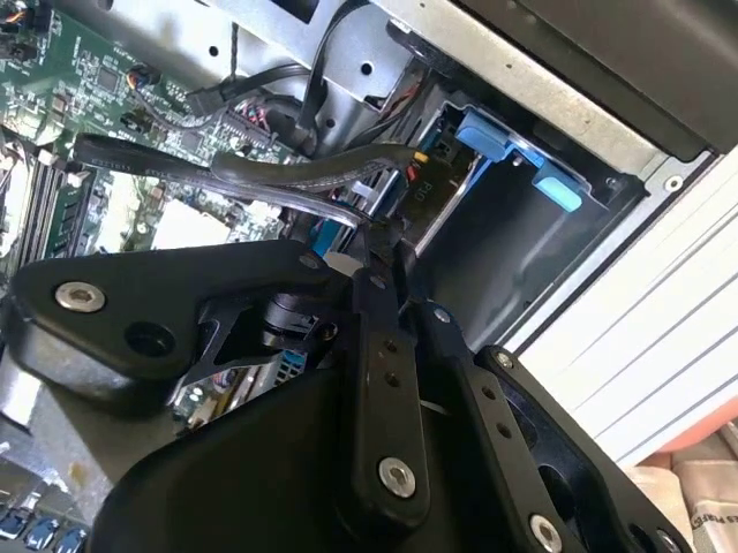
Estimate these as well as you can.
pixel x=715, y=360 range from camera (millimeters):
368
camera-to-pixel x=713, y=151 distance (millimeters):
128
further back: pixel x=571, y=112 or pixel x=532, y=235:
pixel x=532, y=235
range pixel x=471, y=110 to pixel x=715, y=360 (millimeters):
357
